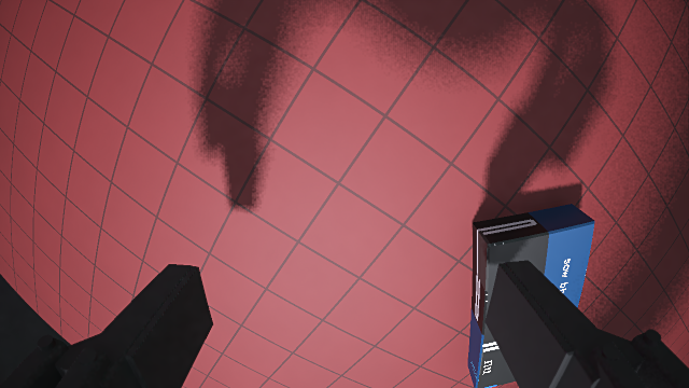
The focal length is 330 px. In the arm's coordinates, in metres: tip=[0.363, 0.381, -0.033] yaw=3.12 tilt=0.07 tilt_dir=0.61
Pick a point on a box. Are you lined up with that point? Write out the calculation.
Box: pixel (523, 239)
Going straight down, the gripper lands at: (353, 236)
Error right in the image ≈ 0.064 m
Error up in the image ≈ 0.008 m
Image right, in the arm's axes = (cos(yaw), sin(yaw)) = (cos(3.12), sin(3.12)) = (-1.000, 0.022)
Image up, in the arm's axes = (-sin(yaw), cos(yaw)) = (-0.022, -1.000)
Move = error right * image right + error up * image up = 0.064 * (-1.000, 0.022) + 0.008 * (-0.022, -1.000) = (-0.064, -0.007) m
Goal = tip + move = (0.363, 0.381) + (-0.064, -0.007) = (0.299, 0.374) m
Length of the move = sqrt((-0.064)^2 + (-0.007)^2) = 0.064 m
Lined up (within 0.02 m)? 0.064 >= 0.02, so no
